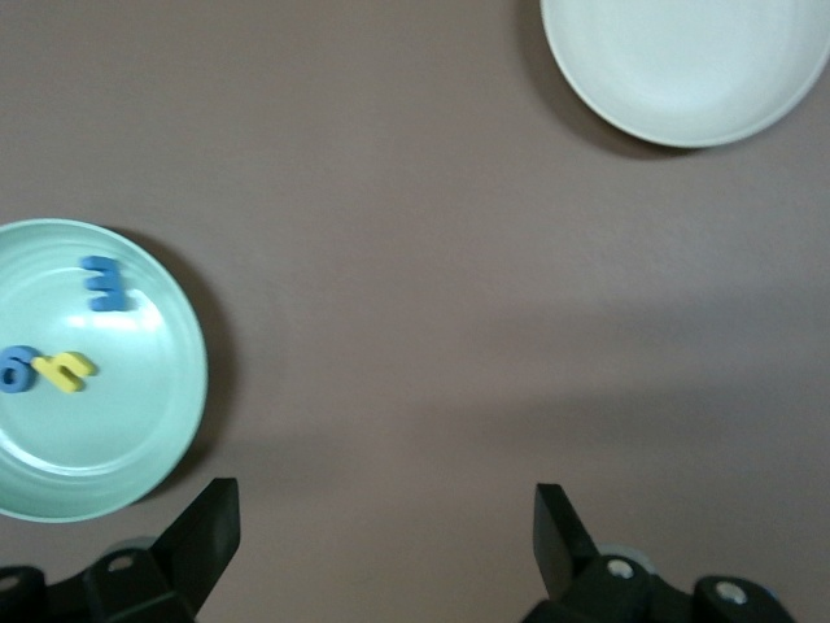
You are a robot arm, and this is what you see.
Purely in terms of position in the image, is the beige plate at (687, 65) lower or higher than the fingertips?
The beige plate at (687, 65) is higher in the image.
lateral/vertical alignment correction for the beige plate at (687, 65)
Aligning the claw with the beige plate at (687, 65) in the gripper's own frame takes 199 mm right and 222 mm up.
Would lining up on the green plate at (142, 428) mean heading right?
No
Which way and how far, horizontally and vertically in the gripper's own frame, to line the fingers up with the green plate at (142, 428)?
Aligning the claw with the green plate at (142, 428) in the end effector's frame takes 182 mm left and 31 mm down.
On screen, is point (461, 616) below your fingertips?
Yes.
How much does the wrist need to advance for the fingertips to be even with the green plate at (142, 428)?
In the gripper's forward direction, the gap from the tips to the green plate at (142, 428) measures 180 mm.
